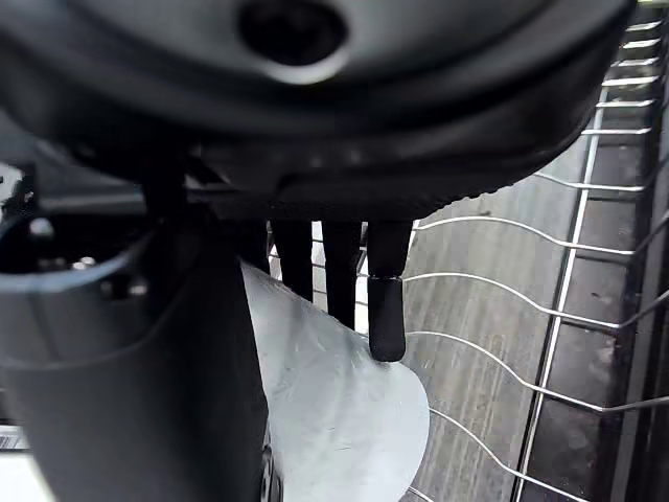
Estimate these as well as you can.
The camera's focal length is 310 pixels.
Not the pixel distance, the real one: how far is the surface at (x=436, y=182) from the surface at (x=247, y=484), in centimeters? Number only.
7.8
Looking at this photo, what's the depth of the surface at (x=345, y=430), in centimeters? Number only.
12.1
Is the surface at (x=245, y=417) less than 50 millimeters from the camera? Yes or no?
No
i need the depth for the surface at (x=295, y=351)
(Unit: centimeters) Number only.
11.3
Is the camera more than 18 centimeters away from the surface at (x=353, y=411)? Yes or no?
No
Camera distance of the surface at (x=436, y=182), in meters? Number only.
0.060
